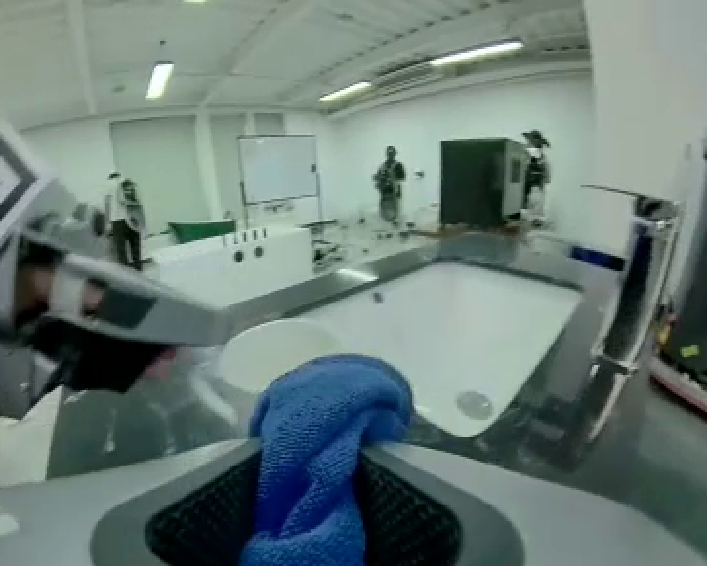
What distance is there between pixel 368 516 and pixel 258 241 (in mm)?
2799

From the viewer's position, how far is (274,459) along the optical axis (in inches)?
3.19

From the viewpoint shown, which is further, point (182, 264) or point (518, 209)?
point (182, 264)

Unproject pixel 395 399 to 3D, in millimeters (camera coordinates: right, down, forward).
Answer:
(15, 40, 98)

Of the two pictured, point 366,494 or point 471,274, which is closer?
point 366,494

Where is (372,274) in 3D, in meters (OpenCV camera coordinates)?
(0.037, -0.017, 0.577)

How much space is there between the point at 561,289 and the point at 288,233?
2.664m

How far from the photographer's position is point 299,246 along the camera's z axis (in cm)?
302.9

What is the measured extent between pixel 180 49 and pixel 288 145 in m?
1.893

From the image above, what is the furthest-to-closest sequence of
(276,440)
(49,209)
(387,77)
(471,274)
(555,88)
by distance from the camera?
(387,77)
(555,88)
(471,274)
(49,209)
(276,440)

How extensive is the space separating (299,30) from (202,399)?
4100mm

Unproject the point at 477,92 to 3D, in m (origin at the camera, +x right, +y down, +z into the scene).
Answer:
(1.971, -2.935, 4.049)

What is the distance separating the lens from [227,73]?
349.2cm

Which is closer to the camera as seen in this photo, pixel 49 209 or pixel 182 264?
pixel 49 209

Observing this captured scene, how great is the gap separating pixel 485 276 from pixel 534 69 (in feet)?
15.307

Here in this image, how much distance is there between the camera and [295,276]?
10.072 ft

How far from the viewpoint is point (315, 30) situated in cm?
291.9

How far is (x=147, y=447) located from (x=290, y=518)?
0.186 m

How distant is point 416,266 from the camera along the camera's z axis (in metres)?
0.624

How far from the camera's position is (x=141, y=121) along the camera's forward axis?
156.80 inches

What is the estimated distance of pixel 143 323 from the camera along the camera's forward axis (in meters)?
0.132

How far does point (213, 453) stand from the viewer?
7.8 centimetres

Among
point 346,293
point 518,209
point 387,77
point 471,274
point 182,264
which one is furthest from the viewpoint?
point 387,77
